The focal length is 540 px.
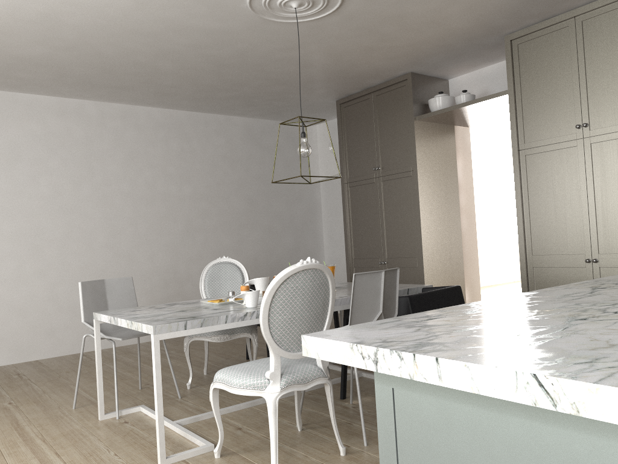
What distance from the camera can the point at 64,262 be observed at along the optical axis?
491 cm

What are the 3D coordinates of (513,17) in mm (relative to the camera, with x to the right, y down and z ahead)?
(1438, -1501, 3756)

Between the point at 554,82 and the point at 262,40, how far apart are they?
2.12 metres

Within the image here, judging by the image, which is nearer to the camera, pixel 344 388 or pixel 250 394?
pixel 250 394

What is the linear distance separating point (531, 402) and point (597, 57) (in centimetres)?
368

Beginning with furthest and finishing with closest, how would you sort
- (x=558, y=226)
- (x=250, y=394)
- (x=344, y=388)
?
(x=558, y=226) > (x=344, y=388) > (x=250, y=394)

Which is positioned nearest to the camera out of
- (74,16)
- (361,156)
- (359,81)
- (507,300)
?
(507,300)

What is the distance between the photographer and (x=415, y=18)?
3.66m

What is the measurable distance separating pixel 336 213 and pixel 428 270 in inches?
77.1

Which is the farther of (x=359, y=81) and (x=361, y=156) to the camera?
(x=361, y=156)

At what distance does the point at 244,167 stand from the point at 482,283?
4703mm

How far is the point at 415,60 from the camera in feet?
14.9

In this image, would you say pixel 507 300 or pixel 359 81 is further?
pixel 359 81

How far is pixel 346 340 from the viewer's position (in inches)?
34.5

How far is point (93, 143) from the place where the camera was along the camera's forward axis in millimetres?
5127

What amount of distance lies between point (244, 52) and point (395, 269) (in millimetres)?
2332

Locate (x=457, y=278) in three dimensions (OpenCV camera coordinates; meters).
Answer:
(1.41, 0.44, 5.08)

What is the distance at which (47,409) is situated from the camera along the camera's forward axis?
10.3 feet

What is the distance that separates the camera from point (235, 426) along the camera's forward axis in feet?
8.73

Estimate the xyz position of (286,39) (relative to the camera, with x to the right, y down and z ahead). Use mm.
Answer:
(-161, -1401, 3901)

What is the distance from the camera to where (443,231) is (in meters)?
5.00

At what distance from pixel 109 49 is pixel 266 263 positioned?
3.06m

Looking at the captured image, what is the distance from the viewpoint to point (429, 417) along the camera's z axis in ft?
2.75
